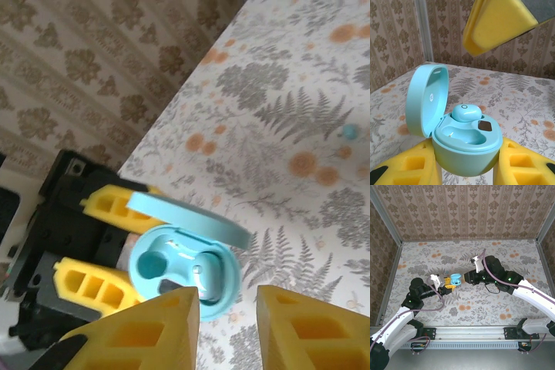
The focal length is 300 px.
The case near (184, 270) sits 0.06 metres from the gripper's fingertips.
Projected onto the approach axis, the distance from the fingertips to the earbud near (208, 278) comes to 0.04 metres.
